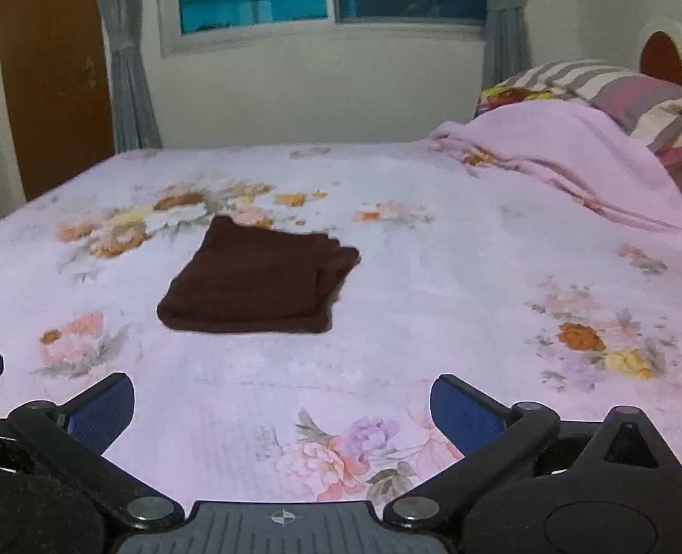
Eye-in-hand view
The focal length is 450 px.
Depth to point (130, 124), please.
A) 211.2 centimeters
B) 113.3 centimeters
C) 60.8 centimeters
A
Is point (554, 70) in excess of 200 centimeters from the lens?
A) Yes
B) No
B
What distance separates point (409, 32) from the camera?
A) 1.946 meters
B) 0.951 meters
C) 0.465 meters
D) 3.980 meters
A
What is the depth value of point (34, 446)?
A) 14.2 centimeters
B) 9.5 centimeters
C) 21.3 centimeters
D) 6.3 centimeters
D
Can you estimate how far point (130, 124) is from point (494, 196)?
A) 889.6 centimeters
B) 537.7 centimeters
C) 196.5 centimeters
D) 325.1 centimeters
C
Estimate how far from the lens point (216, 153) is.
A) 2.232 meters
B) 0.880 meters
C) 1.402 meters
C
